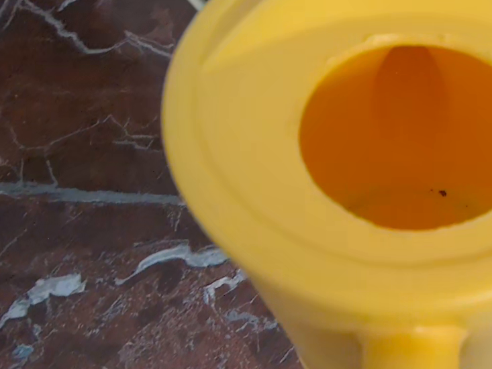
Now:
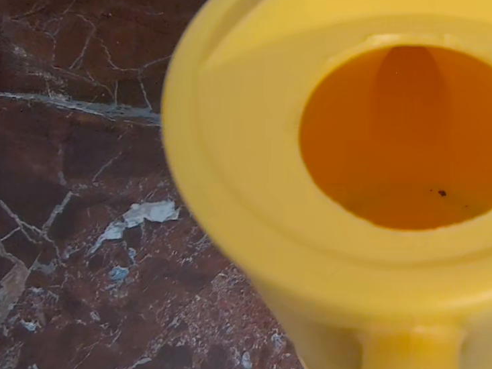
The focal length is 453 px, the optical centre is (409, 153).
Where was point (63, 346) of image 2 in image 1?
out of view
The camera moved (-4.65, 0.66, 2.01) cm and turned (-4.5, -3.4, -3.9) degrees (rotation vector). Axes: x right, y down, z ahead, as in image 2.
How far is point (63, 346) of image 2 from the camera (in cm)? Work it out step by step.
In image 1: out of view, so can't triangulate
Estimated depth ≈ 26.2 cm
